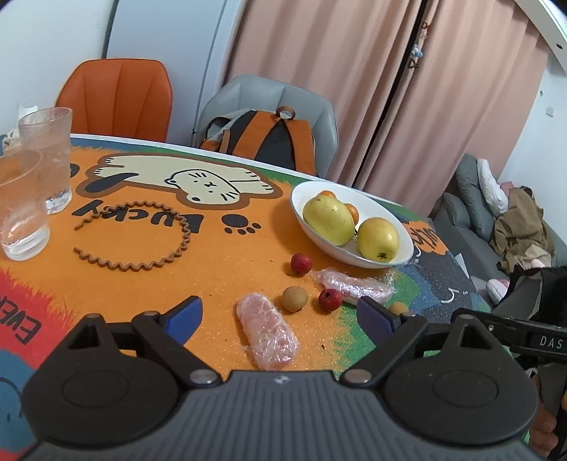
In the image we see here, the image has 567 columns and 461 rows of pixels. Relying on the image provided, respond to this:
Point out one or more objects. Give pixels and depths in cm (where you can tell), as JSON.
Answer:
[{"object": "brown wavy ring", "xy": [141, 241]}, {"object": "orange chair", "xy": [117, 99], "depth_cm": 78.5}, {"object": "white bowl", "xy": [369, 206], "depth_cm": 46.0}, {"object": "backpack", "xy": [269, 138], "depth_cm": 76.5}]

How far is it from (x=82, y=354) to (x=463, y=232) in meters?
2.176

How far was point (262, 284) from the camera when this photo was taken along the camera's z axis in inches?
11.12

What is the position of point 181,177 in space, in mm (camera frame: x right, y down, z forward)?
(-165, -97, 410)

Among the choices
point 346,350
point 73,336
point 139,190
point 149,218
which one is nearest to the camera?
point 73,336

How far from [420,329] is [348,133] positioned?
5.492ft

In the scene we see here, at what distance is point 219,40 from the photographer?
2.705ft

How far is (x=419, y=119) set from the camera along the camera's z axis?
1.479 meters

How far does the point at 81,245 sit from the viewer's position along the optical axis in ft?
0.773

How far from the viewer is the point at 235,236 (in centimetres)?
33.3

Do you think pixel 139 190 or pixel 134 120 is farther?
pixel 134 120

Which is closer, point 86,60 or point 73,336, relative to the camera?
point 73,336

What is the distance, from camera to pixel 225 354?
20.4cm

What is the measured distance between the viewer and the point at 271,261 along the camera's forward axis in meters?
0.317

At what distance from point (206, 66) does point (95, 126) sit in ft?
1.653

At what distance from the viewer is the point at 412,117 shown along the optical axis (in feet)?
4.818

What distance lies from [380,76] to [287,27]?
630 mm

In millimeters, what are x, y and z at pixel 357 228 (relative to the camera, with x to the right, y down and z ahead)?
(132, -13, 439)
